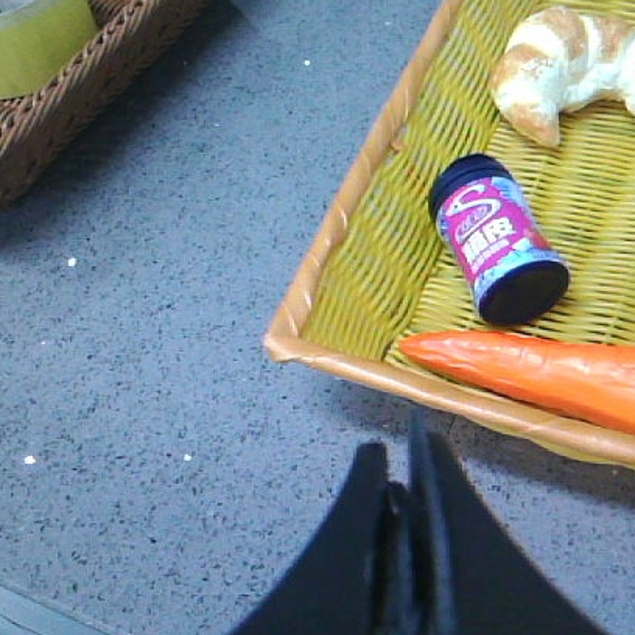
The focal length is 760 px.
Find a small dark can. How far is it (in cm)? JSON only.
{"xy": [517, 276], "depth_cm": 34.9}
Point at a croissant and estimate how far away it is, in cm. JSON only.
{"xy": [567, 58], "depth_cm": 44.7}
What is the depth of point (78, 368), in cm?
38.7
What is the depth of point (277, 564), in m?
0.322
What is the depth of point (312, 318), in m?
0.326
